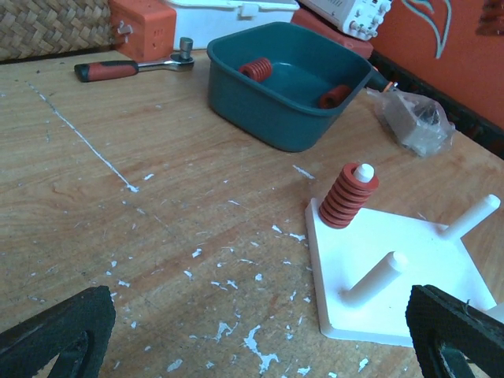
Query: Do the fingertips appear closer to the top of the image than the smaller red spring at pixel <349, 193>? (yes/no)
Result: no
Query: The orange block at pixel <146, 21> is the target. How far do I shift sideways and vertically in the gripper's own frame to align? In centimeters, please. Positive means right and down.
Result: (-13.4, -9.9)
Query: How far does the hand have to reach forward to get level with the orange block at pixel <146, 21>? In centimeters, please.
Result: 33.2
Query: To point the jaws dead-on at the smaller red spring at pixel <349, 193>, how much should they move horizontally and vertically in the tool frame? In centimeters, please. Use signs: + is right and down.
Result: (6.9, 3.2)
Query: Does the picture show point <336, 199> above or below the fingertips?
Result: above
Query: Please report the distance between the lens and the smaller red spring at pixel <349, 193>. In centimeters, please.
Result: 24.0
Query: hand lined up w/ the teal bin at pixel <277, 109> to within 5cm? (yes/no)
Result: yes
